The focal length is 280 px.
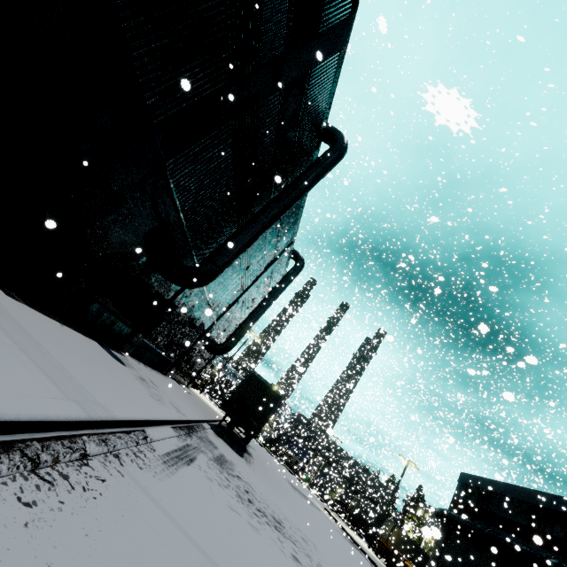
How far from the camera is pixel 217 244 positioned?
14.3m

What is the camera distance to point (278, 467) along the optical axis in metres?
36.2

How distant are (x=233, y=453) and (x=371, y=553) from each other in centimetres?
2370

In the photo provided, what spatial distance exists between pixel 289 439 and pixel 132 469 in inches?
2603

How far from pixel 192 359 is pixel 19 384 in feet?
69.1

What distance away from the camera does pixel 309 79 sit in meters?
11.9

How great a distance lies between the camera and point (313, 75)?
1194 cm

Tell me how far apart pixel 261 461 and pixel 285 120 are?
25.6 meters

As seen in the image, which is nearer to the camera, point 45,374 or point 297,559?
point 45,374

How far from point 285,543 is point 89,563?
7288mm

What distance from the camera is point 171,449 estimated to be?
6934 mm

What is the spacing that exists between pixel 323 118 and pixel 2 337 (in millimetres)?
15976

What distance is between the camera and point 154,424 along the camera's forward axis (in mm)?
7109

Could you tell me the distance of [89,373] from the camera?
5.87 m

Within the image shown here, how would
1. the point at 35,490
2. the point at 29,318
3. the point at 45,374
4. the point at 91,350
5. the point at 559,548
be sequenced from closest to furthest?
the point at 35,490 < the point at 45,374 < the point at 29,318 < the point at 91,350 < the point at 559,548

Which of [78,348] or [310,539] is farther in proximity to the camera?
[310,539]

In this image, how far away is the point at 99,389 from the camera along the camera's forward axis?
5500mm

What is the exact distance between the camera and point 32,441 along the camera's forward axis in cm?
297

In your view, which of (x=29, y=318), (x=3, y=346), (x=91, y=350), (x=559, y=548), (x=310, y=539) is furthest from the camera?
(x=559, y=548)

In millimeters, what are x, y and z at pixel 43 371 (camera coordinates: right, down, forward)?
(-3517, 1294, 4160)

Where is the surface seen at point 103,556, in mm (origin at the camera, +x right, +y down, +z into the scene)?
(-1605, 2433, 2523)

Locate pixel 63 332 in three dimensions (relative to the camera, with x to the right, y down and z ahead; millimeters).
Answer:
(-5603, 1251, 7215)
